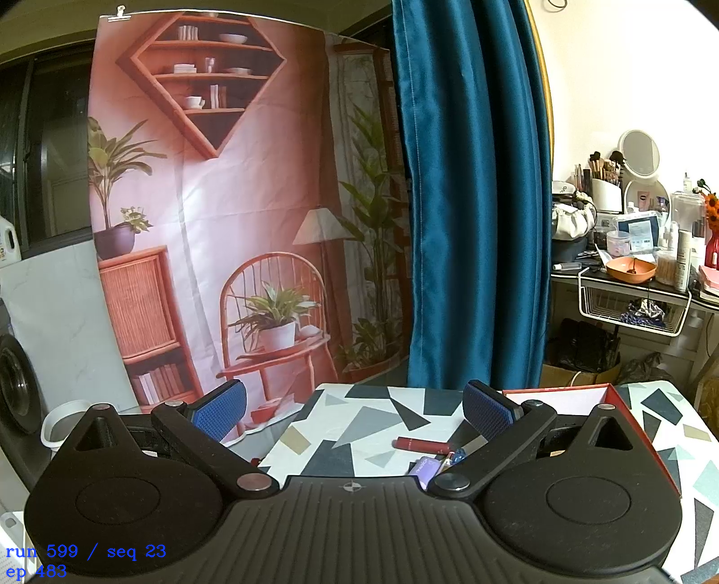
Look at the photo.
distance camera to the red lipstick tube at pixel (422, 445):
55.9 cm
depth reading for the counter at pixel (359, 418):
68.5 cm
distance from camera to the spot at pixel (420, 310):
70.9 cm
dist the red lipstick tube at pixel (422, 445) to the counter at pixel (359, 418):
16.7 cm
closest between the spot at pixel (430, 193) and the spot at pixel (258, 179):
the spot at pixel (430, 193)
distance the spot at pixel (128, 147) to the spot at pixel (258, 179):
42.3 cm
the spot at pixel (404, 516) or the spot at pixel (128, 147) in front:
the spot at pixel (404, 516)
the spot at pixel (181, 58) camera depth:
71.1 cm
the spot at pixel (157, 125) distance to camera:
72.9 cm
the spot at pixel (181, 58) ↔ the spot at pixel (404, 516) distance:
114.5 cm
